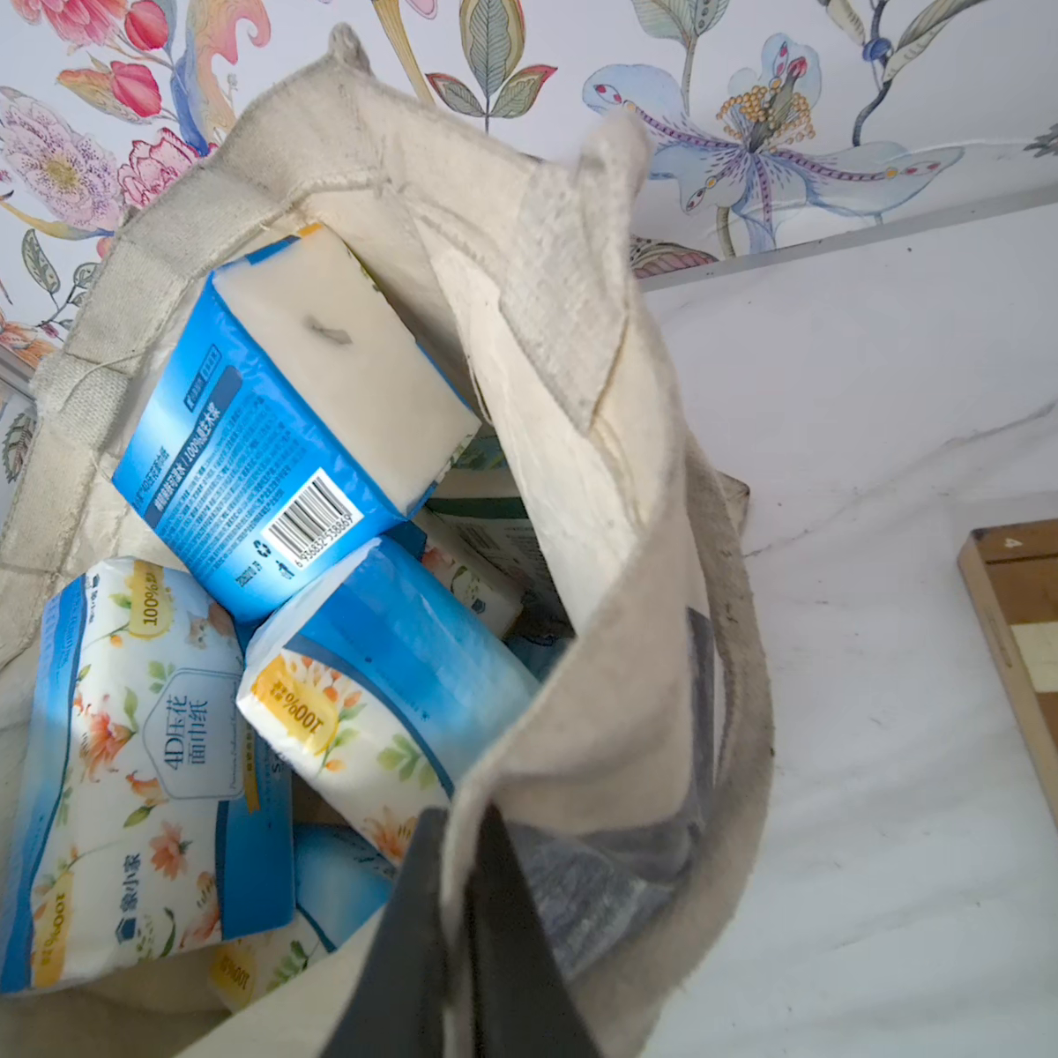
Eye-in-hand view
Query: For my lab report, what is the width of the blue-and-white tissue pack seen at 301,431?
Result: roughly 8.4 centimetres
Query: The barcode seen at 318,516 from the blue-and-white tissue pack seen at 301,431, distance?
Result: roughly 2.5 centimetres
